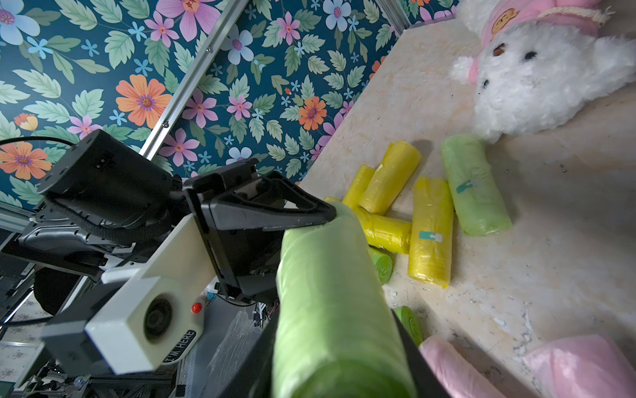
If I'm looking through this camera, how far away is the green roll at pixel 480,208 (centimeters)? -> 26.4 cm
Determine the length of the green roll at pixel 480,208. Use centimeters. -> 14.4 cm
